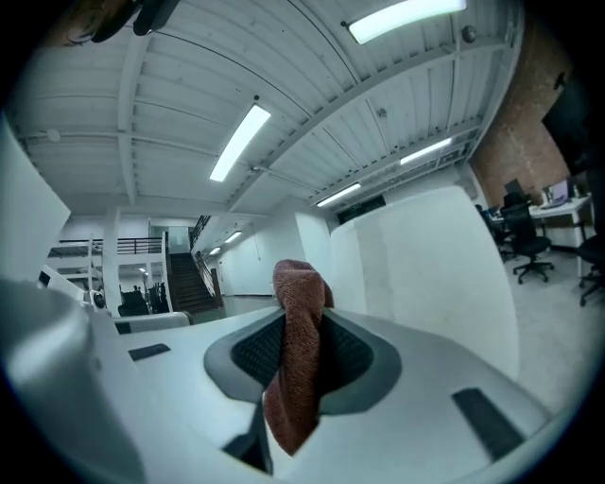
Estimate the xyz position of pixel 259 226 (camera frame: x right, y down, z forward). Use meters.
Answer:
(-1.385, -0.376, 4.348)

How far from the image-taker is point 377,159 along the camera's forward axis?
2774mm

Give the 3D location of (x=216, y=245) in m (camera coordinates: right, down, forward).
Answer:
(-3.159, 0.255, 4.720)

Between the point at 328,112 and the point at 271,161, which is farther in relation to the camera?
the point at 271,161

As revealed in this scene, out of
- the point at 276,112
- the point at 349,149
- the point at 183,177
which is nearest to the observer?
the point at 276,112

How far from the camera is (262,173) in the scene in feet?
7.427

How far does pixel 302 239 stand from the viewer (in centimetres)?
343.4

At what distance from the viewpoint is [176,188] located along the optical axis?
2.038 meters

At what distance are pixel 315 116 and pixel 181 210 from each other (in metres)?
2.936

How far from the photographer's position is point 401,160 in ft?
7.582

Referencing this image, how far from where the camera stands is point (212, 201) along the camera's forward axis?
286.9 cm

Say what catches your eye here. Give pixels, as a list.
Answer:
- shade (425,275)
- cloth (298,360)

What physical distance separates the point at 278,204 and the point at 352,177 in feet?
6.792

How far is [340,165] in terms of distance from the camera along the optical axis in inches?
111.89

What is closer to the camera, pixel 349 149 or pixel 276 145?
pixel 276 145

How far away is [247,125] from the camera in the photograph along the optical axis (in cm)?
111.4

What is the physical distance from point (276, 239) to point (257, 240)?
0.895m

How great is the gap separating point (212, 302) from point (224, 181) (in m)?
3.912
